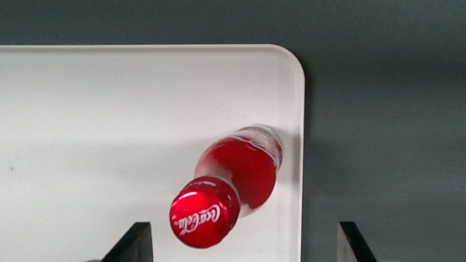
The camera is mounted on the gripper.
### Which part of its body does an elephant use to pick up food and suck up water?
An elephant uses its trunk.

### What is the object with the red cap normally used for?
Holding a drink

### Tell me the along-axis distance from the gripper's tips to the tray at (89, 125). Round it. Reply in plain English.
The forward distance from the fingertips along the approach axis to the tray at (89, 125) is 18 centimeters.

### Checking alignment with the tray at (89, 125): does the arm go left or right? Reply in plain English.
To center on the tray at (89, 125), the arm must translate left.

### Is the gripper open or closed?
It is open

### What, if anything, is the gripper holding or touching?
The gripper isn't holding anything.

